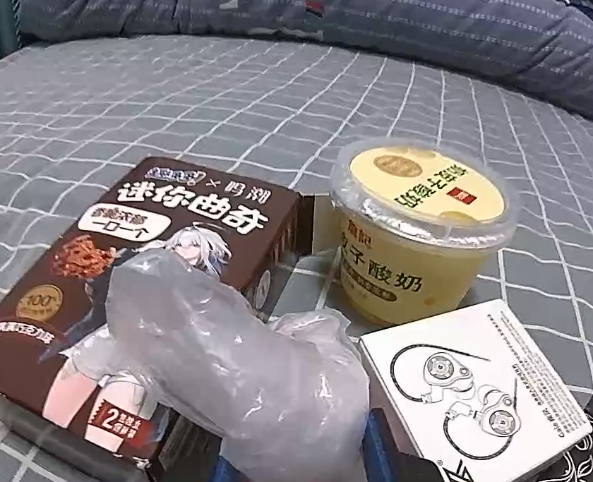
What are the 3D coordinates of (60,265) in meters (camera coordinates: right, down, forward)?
(-0.095, 0.007, 0.157)

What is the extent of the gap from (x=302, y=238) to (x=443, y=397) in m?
0.120

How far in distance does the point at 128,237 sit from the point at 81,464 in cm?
9.2

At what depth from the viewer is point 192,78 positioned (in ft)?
1.791

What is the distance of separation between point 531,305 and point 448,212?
0.103 metres

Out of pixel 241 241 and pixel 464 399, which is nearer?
pixel 464 399

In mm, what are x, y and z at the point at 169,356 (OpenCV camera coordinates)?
(-31, 27, 98)

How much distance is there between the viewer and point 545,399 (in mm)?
132

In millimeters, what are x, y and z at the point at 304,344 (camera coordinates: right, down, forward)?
(2, 29, 119)

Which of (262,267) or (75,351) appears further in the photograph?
(262,267)

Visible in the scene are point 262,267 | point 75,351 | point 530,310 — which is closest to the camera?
point 75,351

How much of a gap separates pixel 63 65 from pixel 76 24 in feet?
0.692

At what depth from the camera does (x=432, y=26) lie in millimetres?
650

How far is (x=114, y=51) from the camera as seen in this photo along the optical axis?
70.7cm

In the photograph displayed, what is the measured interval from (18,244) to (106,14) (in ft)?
2.449

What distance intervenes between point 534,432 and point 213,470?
0.353 ft

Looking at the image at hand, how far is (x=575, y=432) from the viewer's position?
0.395 ft

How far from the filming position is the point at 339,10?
26.87 inches

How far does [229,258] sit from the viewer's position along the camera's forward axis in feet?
0.552

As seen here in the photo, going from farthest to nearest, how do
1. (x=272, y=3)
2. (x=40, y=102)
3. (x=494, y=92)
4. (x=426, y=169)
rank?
(x=272, y=3) → (x=494, y=92) → (x=40, y=102) → (x=426, y=169)

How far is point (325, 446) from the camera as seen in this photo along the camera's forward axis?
0.103m

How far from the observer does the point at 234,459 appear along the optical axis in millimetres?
99

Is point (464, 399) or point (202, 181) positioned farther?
point (202, 181)
